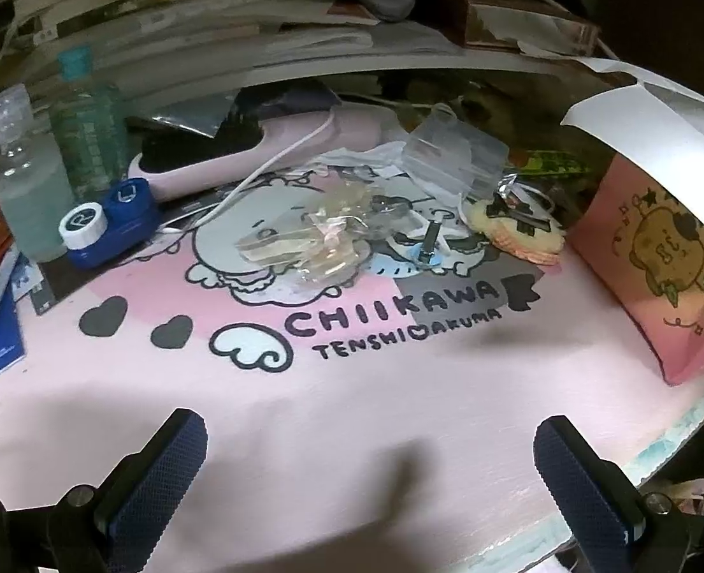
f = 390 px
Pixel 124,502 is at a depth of 6 centimeters.
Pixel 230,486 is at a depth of 13 centimeters.
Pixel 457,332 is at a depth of 20 centimeters.
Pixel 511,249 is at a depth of 24 centimeters.
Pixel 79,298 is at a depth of 18 centimeters.
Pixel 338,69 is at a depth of 26 centimeters.
